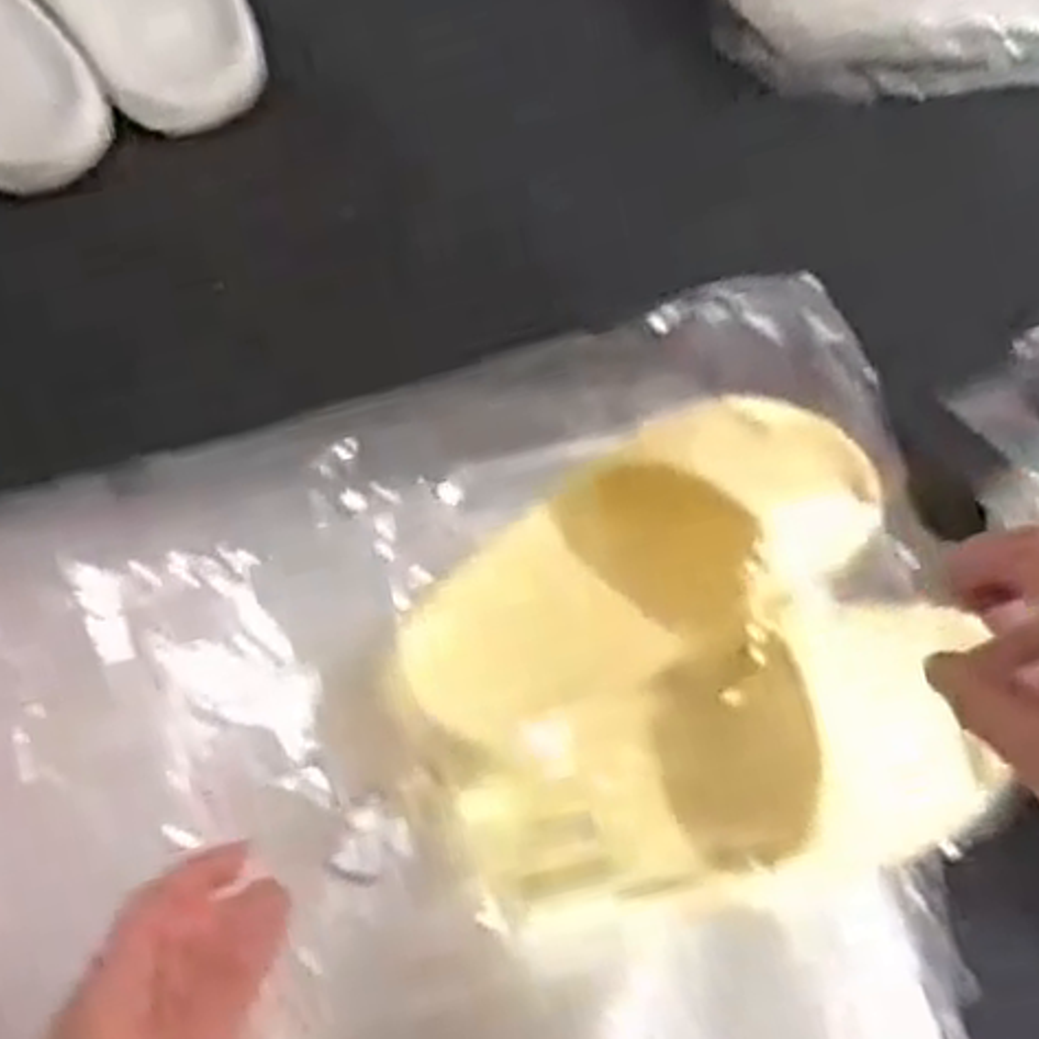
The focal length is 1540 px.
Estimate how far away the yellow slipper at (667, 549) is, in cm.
63.7
